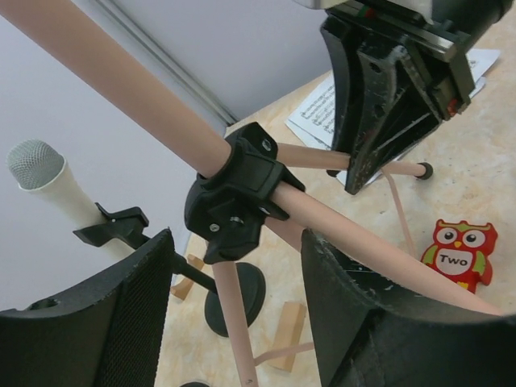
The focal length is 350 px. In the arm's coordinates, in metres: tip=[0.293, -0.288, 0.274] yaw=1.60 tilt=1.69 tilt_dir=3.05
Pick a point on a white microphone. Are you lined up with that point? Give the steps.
White microphone: pixel (39, 167)
Spot straight below the gripper: (245, 244)
Offset right in the image ~ -0.182 m
Offset up in the image ~ 0.156 m
Image right, in the arm's axes = (cos(yaw), sin(yaw)) = (cos(1.60), sin(1.60)) = (-0.029, 1.000)
Image up, in the arm's axes = (-sin(yaw), cos(yaw)) = (-1.000, -0.029)
Move = offset right * image right + offset up * image up = -0.182 * (-0.029, 1.000) + 0.156 * (-1.000, -0.029) = (-0.151, -0.187) m
Goal = tip + move = (0.293, -0.288) + (-0.151, -0.187) = (0.142, -0.475) m
Distance to move = sqrt((-0.151)**2 + (-0.187)**2) = 0.240 m
Lined up (within 0.02 m)? 0.240 >= 0.02, so no
